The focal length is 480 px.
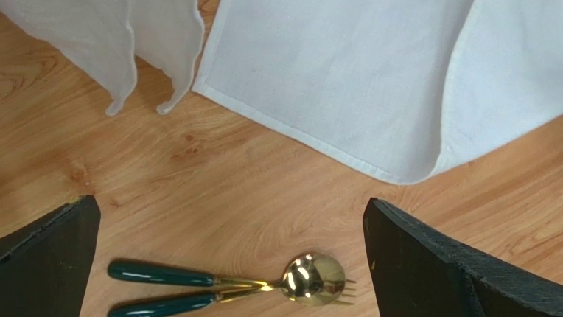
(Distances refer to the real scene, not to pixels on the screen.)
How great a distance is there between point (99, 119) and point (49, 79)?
0.169 feet

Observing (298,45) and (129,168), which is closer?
(129,168)

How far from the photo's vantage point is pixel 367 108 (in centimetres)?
41.6

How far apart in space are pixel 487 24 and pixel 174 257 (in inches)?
13.49

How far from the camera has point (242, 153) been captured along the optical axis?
1.285 ft

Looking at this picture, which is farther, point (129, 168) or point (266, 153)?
point (266, 153)

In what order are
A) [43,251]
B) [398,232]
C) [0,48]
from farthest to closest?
[0,48] > [398,232] > [43,251]

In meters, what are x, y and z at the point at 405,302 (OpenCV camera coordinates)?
(0.029, 0.034, 0.118)

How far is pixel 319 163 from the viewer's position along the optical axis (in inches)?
15.92

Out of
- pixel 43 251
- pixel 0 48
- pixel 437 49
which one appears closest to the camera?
pixel 43 251

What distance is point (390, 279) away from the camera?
12.9 centimetres

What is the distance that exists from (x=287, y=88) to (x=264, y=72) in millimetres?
23

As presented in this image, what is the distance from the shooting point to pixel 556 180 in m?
0.447

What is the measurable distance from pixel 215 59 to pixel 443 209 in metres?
0.232

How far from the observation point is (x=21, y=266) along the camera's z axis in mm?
91

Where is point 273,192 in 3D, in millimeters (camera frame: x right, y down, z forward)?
(-8, 27, 394)

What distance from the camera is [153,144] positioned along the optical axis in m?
0.377

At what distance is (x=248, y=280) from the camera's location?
1.252 ft

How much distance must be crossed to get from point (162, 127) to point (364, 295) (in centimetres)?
21.4

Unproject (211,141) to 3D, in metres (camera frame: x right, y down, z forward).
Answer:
(-0.058, -0.014, 0.387)

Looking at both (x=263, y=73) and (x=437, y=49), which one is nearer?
(x=263, y=73)

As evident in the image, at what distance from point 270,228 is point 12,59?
0.811ft

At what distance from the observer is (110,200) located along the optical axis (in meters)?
0.367
